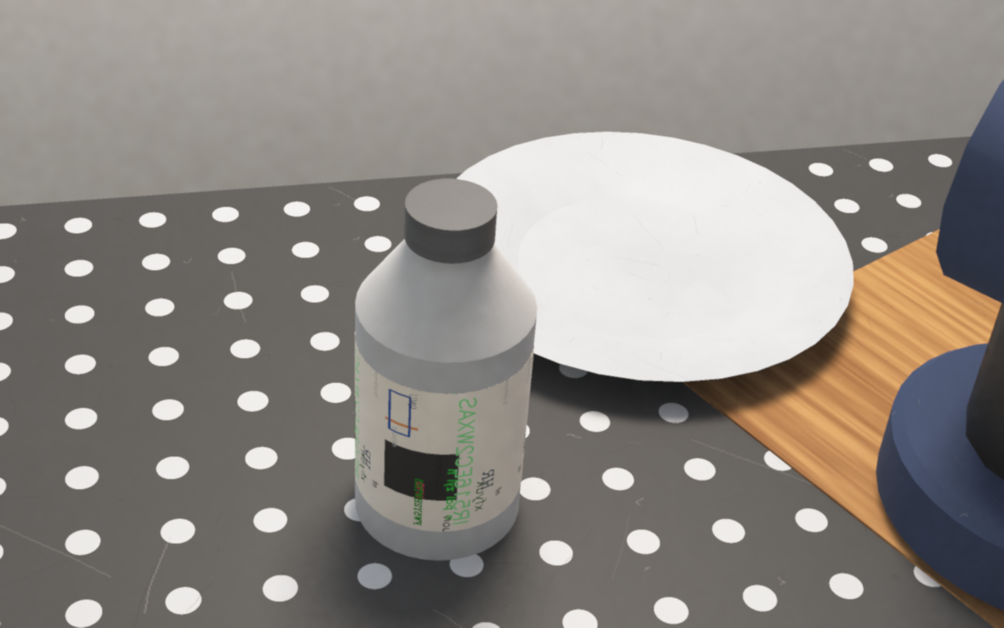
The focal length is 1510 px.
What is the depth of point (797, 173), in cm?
76.9
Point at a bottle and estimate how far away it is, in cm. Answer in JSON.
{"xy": [442, 380], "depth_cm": 49.4}
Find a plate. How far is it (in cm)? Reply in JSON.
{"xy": [664, 255], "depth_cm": 69.6}
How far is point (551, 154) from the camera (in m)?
0.741
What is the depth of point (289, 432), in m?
0.595
